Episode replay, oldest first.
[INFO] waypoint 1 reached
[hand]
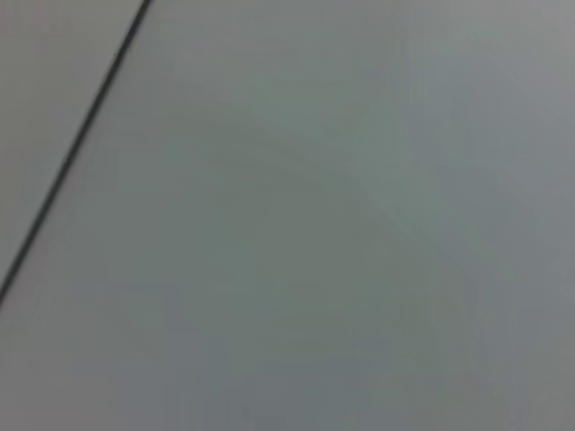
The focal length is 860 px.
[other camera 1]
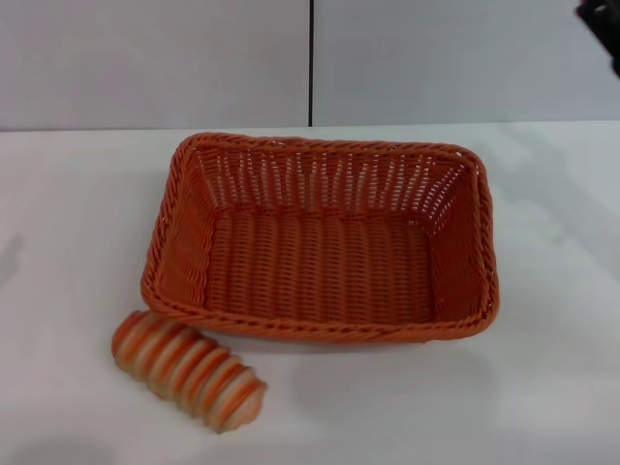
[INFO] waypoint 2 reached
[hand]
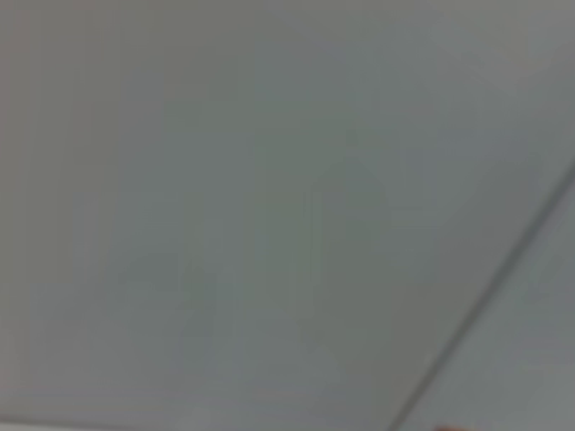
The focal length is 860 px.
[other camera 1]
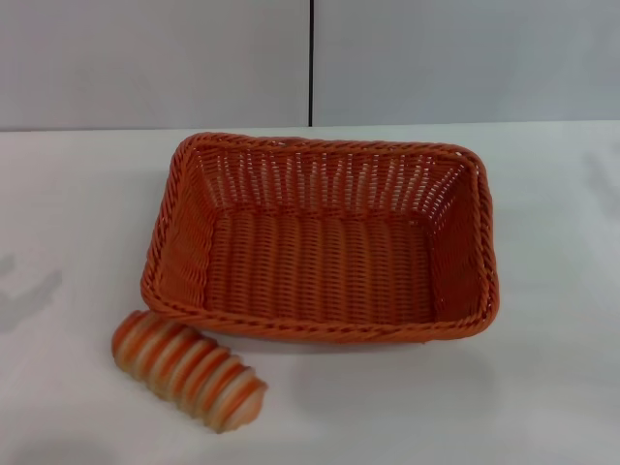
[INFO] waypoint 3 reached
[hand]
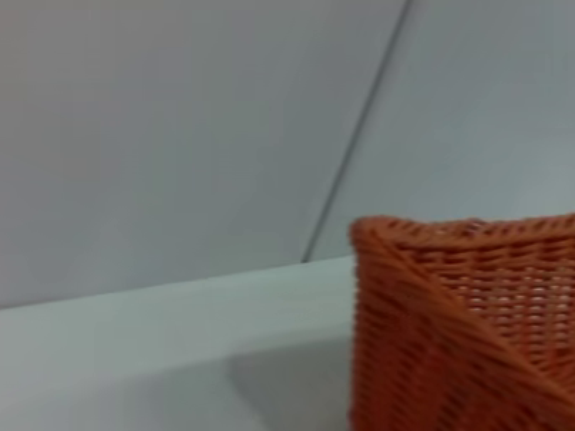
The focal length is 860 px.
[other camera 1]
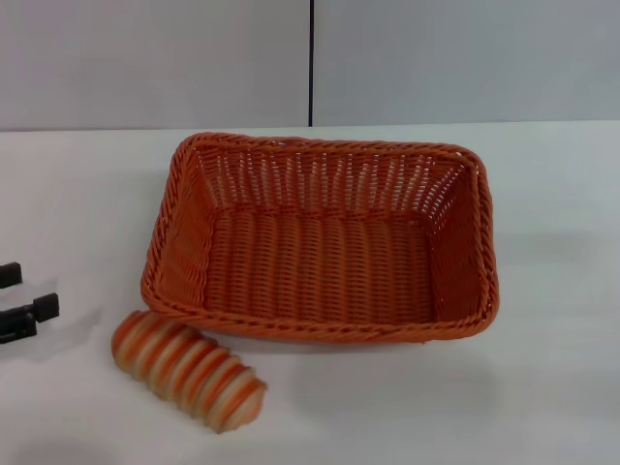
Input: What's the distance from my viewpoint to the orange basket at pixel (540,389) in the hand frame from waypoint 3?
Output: ~10.8 inches
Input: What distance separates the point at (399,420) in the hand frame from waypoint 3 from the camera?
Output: ~13.5 inches
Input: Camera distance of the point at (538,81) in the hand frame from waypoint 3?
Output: ~23.1 inches
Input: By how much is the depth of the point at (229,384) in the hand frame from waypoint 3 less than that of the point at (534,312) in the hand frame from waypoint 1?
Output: 3.6 inches
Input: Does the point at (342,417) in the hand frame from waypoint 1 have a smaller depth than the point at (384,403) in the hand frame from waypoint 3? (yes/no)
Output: No
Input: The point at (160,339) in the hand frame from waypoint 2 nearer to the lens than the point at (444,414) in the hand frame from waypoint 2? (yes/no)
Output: Yes
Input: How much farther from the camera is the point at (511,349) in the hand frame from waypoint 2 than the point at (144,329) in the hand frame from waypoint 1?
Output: 7.3 inches
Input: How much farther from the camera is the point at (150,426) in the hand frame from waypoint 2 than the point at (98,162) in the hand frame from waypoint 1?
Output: 3.1 inches
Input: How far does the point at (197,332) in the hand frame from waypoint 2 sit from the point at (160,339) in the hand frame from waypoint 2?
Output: ~0.8 inches
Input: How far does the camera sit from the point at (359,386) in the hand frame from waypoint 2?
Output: ~20.6 inches
